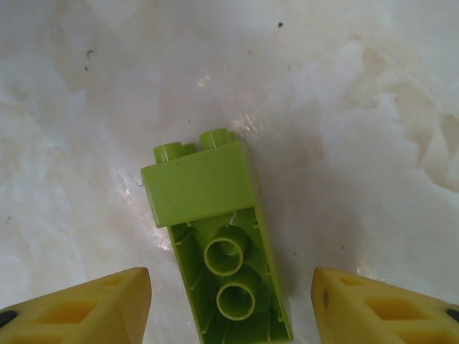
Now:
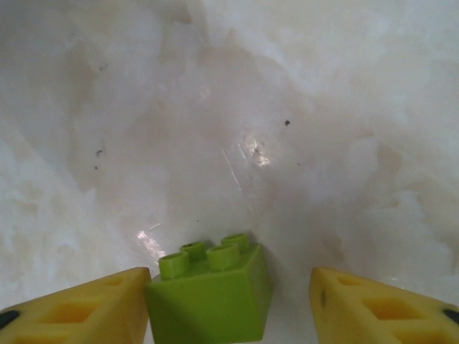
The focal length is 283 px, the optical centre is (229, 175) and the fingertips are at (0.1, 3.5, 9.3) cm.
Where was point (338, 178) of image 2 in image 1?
[325, 78]
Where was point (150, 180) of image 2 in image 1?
[143, 81]
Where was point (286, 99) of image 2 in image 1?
[280, 1]
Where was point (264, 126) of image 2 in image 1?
[258, 28]
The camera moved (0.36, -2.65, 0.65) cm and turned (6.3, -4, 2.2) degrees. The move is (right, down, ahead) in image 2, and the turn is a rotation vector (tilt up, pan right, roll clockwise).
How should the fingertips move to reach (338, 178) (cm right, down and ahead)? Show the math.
Match in image 1: (325, 78)
Lens distortion: small
Corrected for the turn = (325, 78) rotated by (-6.3, 4, -2.2) degrees = (341, 106)
Disparity in y = 106 - 178 = -72 px
Pixels from centre = 106 - 175 = -69 px
Depth = (focal length · move down - pixels from centre · move ahead) / disparity = (283 · (-2.65) - (-69) · 0.65) / (-72) = (-749.95 - (-44.85)) / (-72) = -705.1 / (-72) = 9.8 cm
Right of the camera = (x - centre x) · depth / focal length = (338 - 229) · 9.8 / 283 = 3.8 cm
Down from the camera = (y - centre y) · depth / focal length = (178 - 175) · 9.8 / 283 = 0.1 cm
Offset = (right, down, depth) - fingertips = (3.8, 0.1, 9.8) - (0.1, 3.5, 9.3) = (3.7, -3.4, 0.5) cm
Would closing now pinch that exact spot? no
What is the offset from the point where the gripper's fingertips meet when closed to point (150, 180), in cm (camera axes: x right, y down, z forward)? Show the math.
Match in image 1: (143, 81)
Lens distortion: small
Corrected for the turn = (143, 81) rotated by (-6.3, 4, -2.2) degrees = (164, 119)
Disparity in y = 119 - 180 = -61 px
Pixels from centre = 119 - 175 = -56 px
Depth = (focal length · move down - pixels from centre · move ahead) / disparity = (283 · (-2.65) - (-56) · 0.65) / (-61) = (-749.95 - (-36.4)) / (-61) = -713.55 / (-61) = 11.7 cm
Right of the camera = (x - centre x) · depth / focal length = (150 - 229) · 11.7 / 283 = -3.3 cm
Down from the camera = (y - centre y) · depth / focal length = (180 - 175) · 11.7 / 283 = 0.2 cm
Offset = (right, down, depth) - fingertips = (-3.3, 0.2, 11.7) - (0.1, 3.5, 9.3) = (-3.4, -3.3, 2.4) cm
Would closing now pinch that exact spot? no
